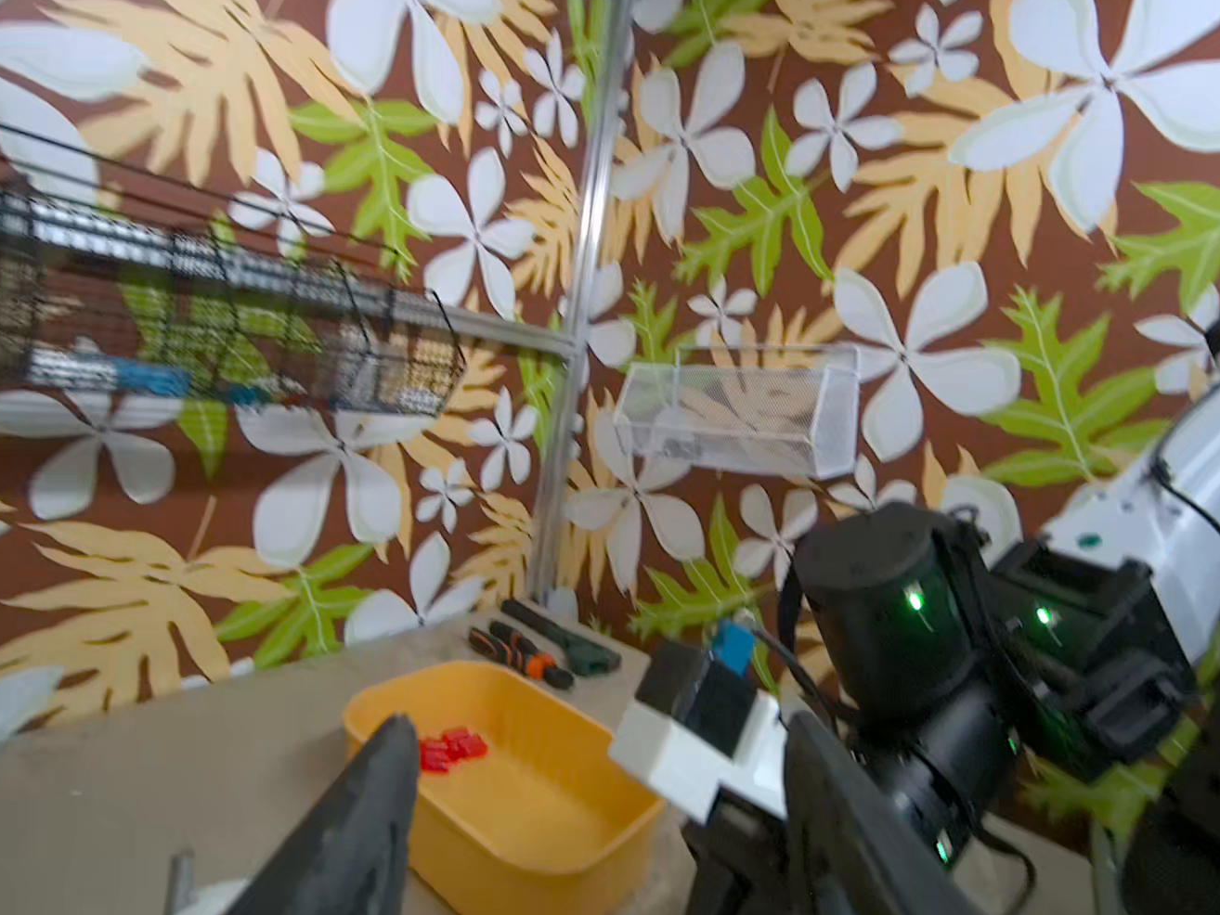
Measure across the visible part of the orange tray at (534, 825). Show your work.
Physical size ≈ 24.5 cm
Edge pixels: (408, 675), (605, 914)
Size in the image = √((605 - 408)² + (914 - 675)²) = 310 px
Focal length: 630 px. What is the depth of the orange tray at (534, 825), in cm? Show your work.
Depth = focal length × physical size / size in the image = 630 × 24.5 / 310 = 49.8 cm
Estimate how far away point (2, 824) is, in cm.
41.2
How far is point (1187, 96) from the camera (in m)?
0.597
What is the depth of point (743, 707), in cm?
21.7
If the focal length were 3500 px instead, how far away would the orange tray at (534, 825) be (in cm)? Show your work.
Depth = focal length × physical size / size in the image = 3500 × 24.5 / 310 = 276.6 cm
